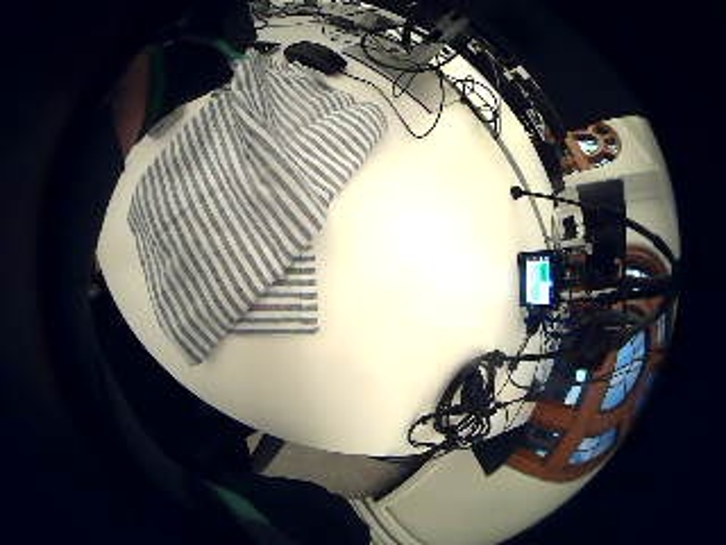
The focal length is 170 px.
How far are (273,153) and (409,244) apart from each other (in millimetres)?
169

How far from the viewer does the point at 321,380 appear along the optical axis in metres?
0.15

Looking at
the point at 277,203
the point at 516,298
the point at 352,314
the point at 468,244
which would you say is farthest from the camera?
the point at 516,298

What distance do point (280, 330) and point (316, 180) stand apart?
0.15 meters

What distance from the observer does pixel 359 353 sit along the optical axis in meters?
0.17

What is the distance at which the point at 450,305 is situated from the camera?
225 millimetres

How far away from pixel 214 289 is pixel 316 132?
0.18 meters

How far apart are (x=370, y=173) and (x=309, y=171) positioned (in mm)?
73

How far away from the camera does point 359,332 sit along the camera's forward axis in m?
0.17

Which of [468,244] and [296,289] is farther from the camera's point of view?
[468,244]

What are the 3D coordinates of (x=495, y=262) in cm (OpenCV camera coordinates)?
(24.2, 0.0, 27.9)

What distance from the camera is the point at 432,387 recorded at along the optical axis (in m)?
0.21

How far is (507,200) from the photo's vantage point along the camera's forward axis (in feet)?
1.06

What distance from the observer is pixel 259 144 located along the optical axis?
0.10 m

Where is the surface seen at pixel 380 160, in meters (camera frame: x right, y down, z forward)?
(0.015, -0.129, 0.196)

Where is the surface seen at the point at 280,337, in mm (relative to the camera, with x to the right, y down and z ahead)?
(-84, 71, 143)

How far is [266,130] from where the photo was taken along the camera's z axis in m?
0.10

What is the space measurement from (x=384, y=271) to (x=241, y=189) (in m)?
0.16

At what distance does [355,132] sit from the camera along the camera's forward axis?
0.521ft

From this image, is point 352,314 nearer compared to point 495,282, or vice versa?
point 352,314

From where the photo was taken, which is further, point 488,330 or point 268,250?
point 488,330

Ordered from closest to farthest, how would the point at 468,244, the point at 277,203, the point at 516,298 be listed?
the point at 277,203 < the point at 468,244 < the point at 516,298

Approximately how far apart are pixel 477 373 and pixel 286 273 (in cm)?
31.7
